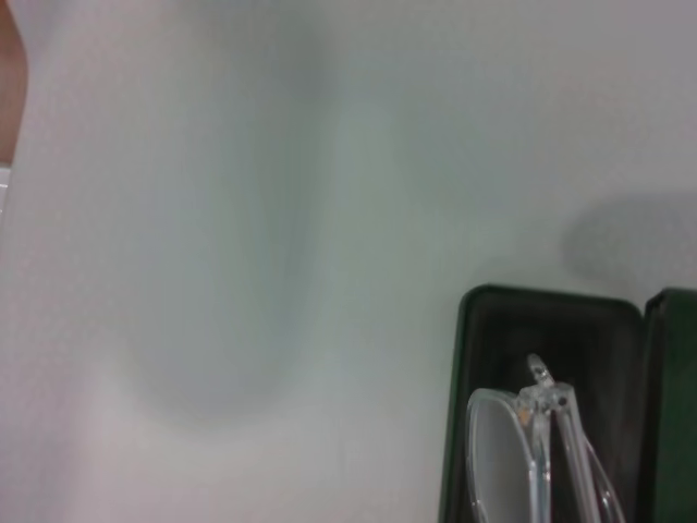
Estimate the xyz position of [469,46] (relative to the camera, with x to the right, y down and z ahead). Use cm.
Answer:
(4.6, -8.7, 26.6)

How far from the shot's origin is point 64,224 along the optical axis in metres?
0.262

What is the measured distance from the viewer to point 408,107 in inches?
10.41

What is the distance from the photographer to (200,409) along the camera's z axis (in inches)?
10.06

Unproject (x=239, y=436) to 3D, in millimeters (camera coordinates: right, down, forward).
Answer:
(-45, 66, 255)

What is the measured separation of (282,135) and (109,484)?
0.492 feet

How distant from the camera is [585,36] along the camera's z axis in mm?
265

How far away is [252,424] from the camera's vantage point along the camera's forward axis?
0.255 meters

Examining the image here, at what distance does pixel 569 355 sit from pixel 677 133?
100 mm

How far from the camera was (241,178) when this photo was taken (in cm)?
26.3

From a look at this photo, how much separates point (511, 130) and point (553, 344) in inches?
3.38

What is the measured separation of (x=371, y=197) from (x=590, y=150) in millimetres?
88

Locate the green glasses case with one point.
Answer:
(489, 327)

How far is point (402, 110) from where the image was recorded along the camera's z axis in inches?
10.41

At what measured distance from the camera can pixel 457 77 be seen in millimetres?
265

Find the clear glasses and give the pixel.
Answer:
(512, 447)
